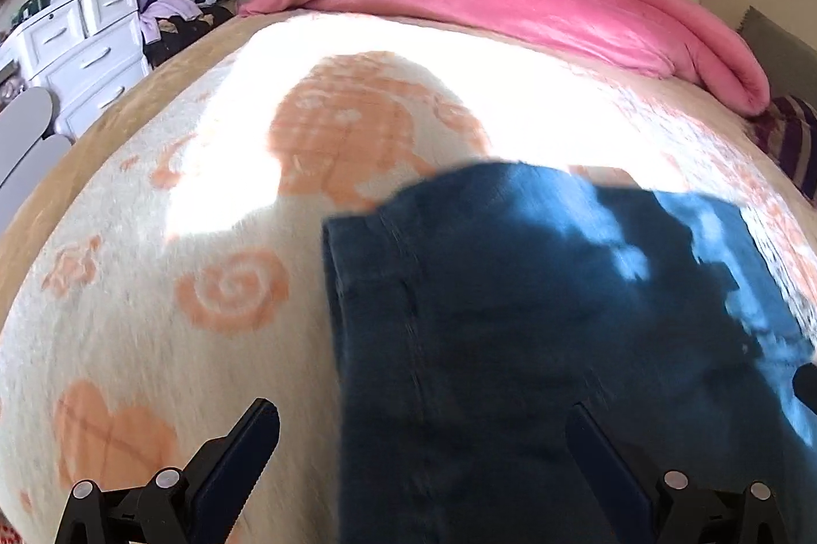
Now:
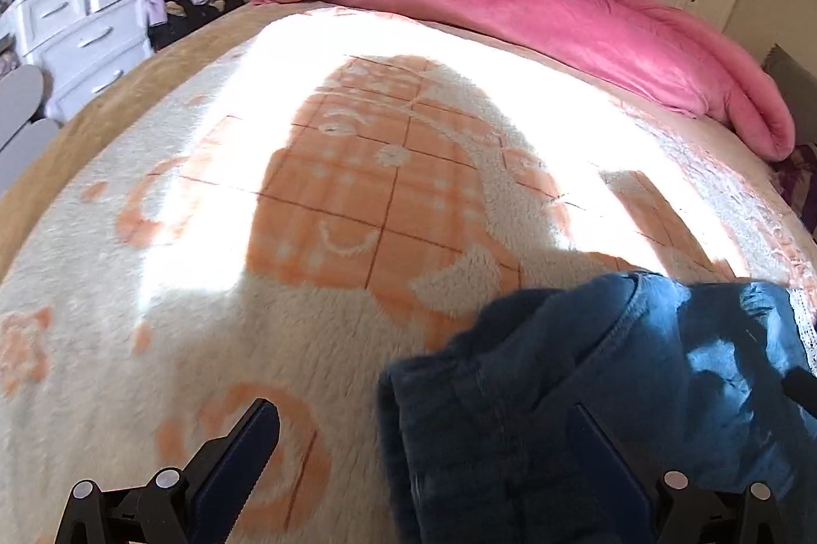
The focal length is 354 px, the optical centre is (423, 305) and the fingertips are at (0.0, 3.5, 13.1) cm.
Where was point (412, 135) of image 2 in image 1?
[365, 102]
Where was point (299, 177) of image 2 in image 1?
[281, 135]
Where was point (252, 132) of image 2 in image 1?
[247, 111]
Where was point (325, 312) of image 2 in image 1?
[296, 205]
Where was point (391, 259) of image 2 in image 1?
[341, 172]
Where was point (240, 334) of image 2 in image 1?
[240, 228]
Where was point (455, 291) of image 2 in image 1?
[384, 186]
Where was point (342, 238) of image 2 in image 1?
[309, 164]
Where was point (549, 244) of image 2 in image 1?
[463, 158]
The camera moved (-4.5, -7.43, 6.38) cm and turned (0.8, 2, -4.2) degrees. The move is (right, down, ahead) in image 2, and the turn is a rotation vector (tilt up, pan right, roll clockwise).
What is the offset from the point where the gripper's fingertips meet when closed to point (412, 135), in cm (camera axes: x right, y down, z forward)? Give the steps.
In image 1: (365, 102)
Lens distortion: too large to triangulate
Depth ≈ 23.7 cm
Right of the camera ≈ -0.8 cm
Down from the camera ≈ -12.4 cm
Offset = (right, down, depth) − fingertips = (-0.8, -12.4, 23.7) − (0.0, 3.5, 13.1) = (-0.8, -15.9, 10.6) cm
Between the fingers? no
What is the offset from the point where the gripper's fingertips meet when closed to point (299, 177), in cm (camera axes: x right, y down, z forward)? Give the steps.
In image 1: (281, 135)
Lens distortion: too large to triangulate
Depth ≈ 19.4 cm
Right of the camera ≈ -7.5 cm
Down from the camera ≈ -7.7 cm
Offset = (right, down, depth) − fingertips = (-7.5, -7.7, 19.4) − (0.0, 3.5, 13.1) = (-7.5, -11.2, 6.3) cm
Between the fingers? no
